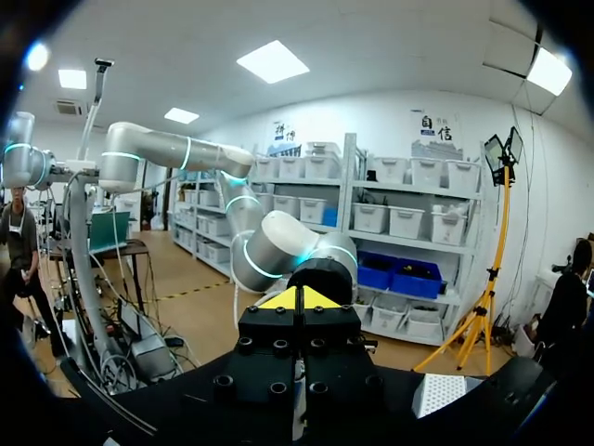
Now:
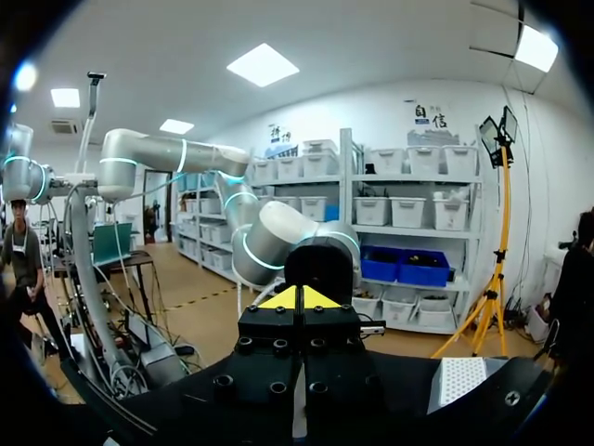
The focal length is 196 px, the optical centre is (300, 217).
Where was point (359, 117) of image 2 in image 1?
[365, 122]
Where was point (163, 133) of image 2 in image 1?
[168, 123]
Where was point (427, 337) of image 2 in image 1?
[414, 347]
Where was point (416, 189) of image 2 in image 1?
[415, 199]
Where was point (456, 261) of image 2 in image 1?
[448, 273]
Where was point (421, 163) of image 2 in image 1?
[423, 175]
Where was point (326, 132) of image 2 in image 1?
[330, 134]
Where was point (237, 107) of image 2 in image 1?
[243, 101]
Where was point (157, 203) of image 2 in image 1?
[156, 190]
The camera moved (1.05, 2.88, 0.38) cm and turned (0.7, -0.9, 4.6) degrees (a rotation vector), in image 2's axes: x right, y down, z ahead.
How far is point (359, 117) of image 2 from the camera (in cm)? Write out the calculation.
Match in image 1: (365, 122)
Lens distortion: too large to triangulate
Estimated depth: about 200.1 cm
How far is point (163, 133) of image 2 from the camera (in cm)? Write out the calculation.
Match in image 1: (168, 123)
Lens distortion: too large to triangulate
Estimated depth: about 326.4 cm
